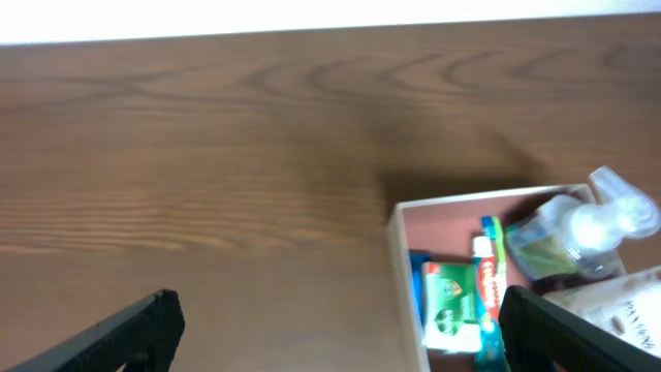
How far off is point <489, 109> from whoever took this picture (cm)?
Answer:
47.3
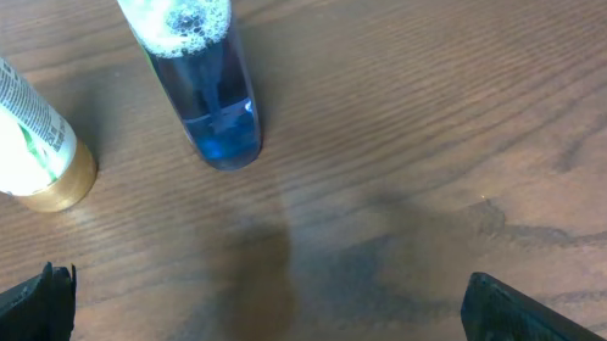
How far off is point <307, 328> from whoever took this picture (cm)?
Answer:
18.2
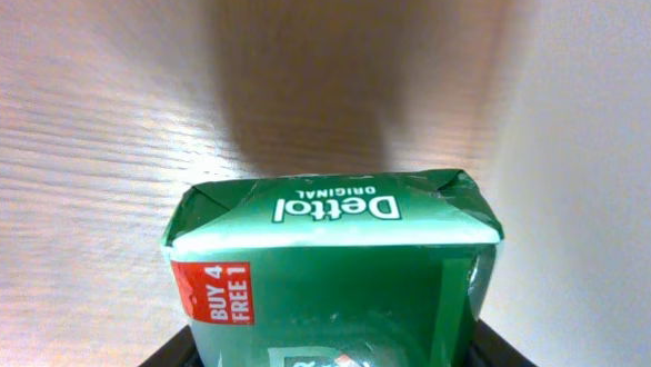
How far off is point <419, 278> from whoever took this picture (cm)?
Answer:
5.7
